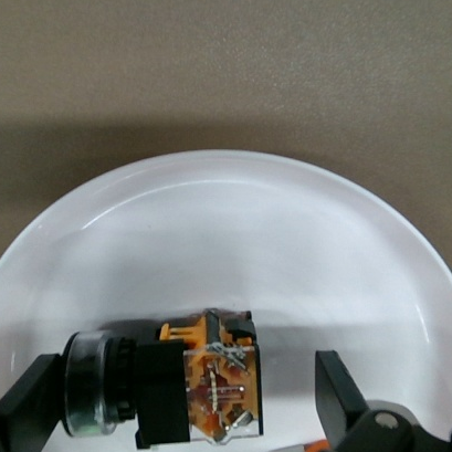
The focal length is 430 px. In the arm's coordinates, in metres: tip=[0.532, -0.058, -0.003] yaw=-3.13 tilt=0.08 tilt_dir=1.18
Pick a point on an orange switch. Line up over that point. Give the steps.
Orange switch: pixel (176, 386)
Going straight down, the gripper lands at: (188, 359)
Gap right in the picture ≈ -0.002 m
Gap up in the picture ≈ 0.005 m (measured in the arm's xy plane; from this camera angle, the point appears below the landing spot)
Picture right, in the arm's axes = (cos(yaw), sin(yaw)) = (cos(-3.13), sin(-3.13)) = (-1.000, -0.012)
Picture up, in the arm's axes = (-sin(yaw), cos(yaw)) = (0.012, -1.000)
Move = gap right × picture right + gap up × picture up = -0.002 × (-1.000, -0.012) + 0.005 × (0.012, -1.000) = (0.002, -0.005) m
New position = tip + move = (0.532, -0.058) + (0.002, -0.005) = (0.534, -0.063) m
Length of the move = √(0.002² + (-0.005)²) = 0.005 m
Already lined up (within 0.02 m)? 0.005 < 0.02, so yes
